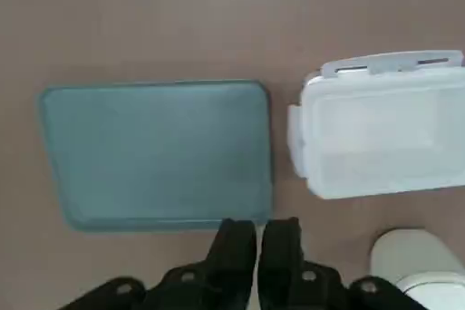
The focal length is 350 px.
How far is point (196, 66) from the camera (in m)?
0.520
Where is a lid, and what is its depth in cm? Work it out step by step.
Location: (172, 156)
Edges: (50, 161), (270, 151)
Apparent span = √((270 - 50)² + (161 - 151)²) = 220 px
True span ≈ 35.1 cm
Distance = focal length · true span / apparent span = 350 · 35.1 / 220 = 55.8 cm
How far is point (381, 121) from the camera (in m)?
0.542
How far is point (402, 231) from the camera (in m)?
0.587
